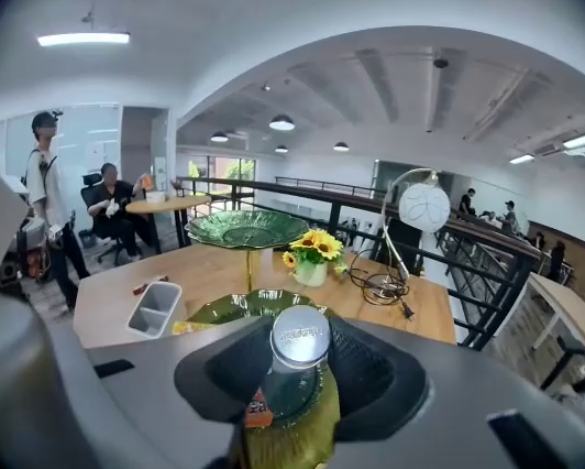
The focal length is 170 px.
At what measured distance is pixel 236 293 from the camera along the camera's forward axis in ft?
1.49

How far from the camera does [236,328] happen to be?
0.08 m

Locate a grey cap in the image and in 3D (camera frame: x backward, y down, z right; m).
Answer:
[299,336], at (-0.094, 0.063, 0.004)

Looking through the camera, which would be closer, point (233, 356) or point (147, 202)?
point (233, 356)

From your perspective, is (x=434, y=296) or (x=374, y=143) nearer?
(x=434, y=296)

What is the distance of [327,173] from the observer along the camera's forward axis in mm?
5746

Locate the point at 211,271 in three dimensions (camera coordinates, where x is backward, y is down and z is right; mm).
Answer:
(-541, 127, -281)

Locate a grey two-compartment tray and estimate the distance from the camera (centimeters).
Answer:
[153,305], 31.3 centimeters

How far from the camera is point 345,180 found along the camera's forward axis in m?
5.51

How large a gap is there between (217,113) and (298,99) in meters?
2.50

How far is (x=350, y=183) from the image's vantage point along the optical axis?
548.3cm

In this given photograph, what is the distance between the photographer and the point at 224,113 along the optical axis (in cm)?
428.6

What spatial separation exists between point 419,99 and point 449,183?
2.67 meters

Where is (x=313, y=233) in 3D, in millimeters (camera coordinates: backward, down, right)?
(-507, -2, 66)

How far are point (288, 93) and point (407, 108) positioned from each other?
10.466 feet

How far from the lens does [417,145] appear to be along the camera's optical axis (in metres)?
3.99

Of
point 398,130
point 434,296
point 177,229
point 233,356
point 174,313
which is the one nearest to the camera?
point 233,356

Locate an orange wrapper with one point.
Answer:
(256, 406)

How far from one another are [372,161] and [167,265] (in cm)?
592.6

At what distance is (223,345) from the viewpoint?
0.205ft
